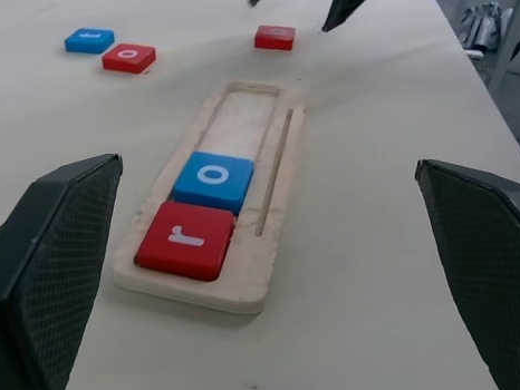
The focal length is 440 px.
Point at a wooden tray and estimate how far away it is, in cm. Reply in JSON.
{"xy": [252, 120], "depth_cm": 25.0}
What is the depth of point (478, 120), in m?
0.27
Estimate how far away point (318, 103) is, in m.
0.28
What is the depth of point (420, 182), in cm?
10.5
